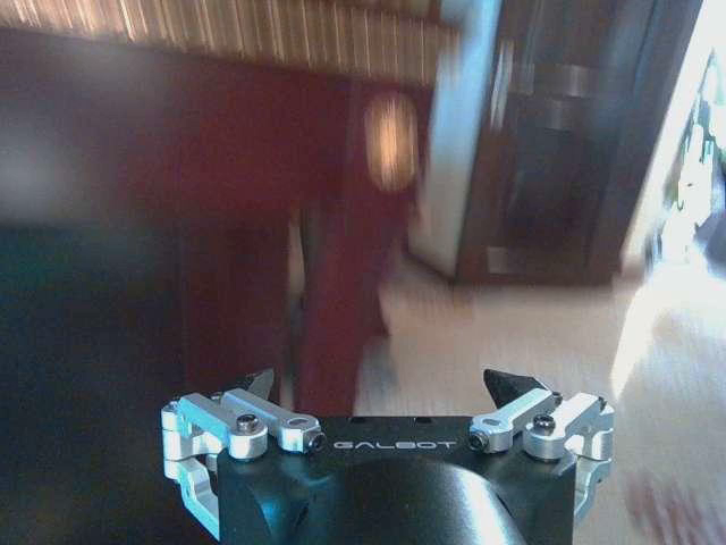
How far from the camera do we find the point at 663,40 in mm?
1705

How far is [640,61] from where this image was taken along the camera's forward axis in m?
1.720
